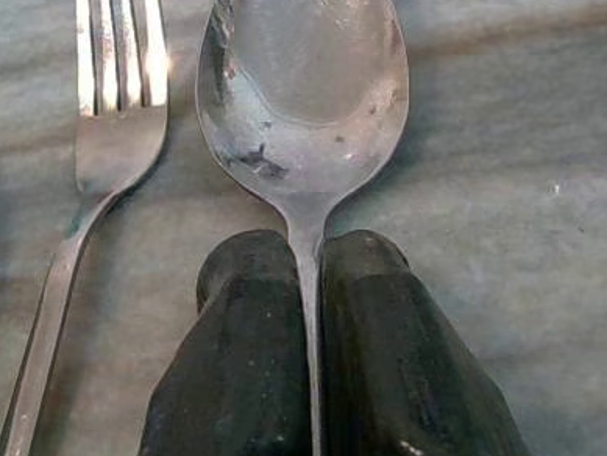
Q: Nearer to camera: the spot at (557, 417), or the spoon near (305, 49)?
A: The spot at (557, 417)
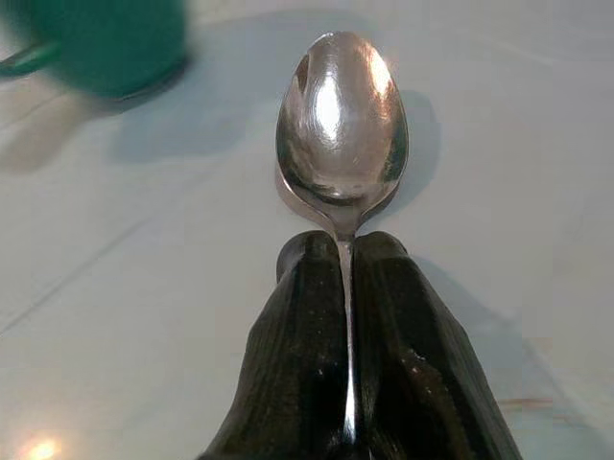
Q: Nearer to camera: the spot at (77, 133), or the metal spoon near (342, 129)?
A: The metal spoon near (342, 129)
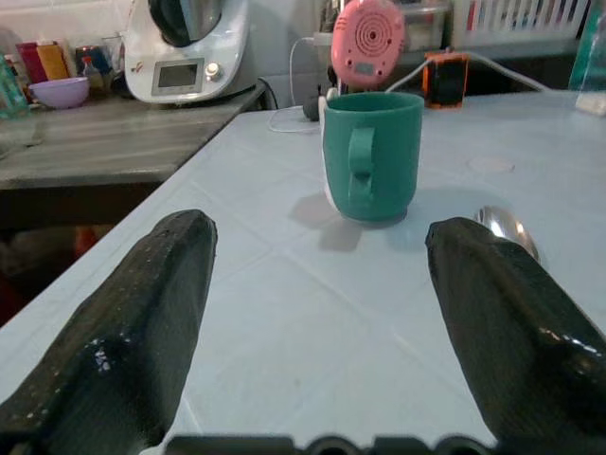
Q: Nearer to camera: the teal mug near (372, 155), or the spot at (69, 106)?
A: The teal mug near (372, 155)
